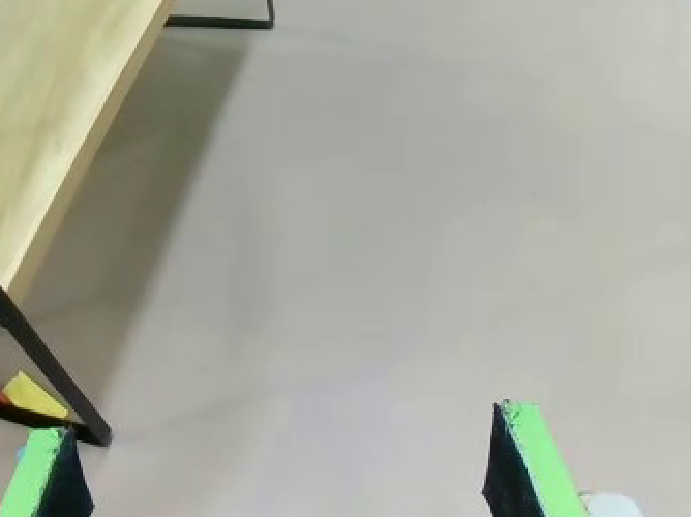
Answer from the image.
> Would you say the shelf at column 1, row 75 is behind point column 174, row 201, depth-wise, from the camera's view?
no
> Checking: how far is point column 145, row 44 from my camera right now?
I'd estimate 410mm.
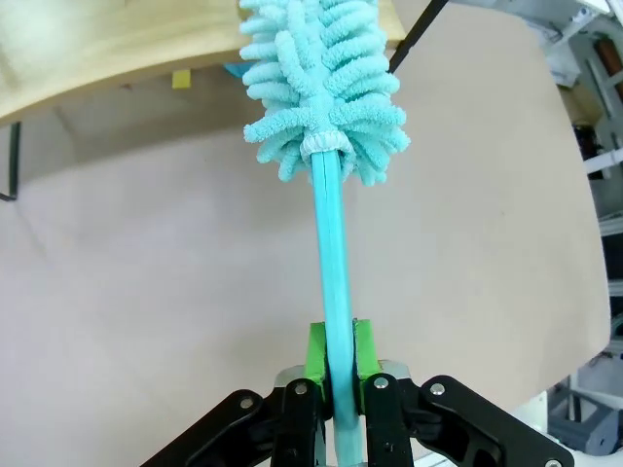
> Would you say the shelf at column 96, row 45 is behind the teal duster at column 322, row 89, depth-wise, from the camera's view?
yes
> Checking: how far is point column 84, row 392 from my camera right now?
I'd estimate 293mm.
